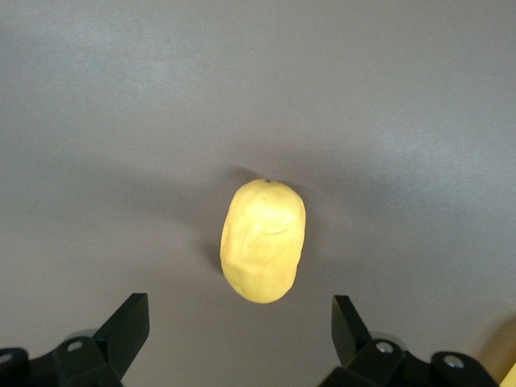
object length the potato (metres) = 0.084
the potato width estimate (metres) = 0.055
